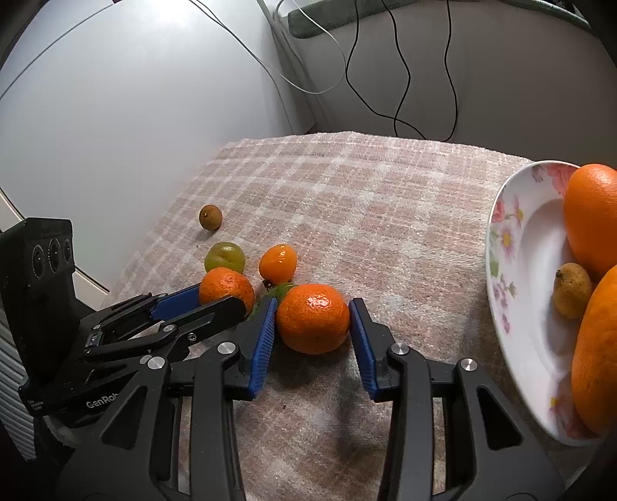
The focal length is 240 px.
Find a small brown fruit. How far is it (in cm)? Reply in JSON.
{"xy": [211, 216], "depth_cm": 22.5}
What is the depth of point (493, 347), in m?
0.088
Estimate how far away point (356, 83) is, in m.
0.420
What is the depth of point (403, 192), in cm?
17.3
